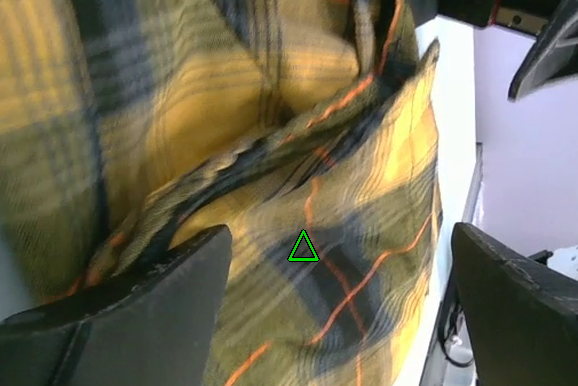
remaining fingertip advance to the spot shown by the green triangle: 12 mm
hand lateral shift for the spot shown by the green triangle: 15 mm to the left
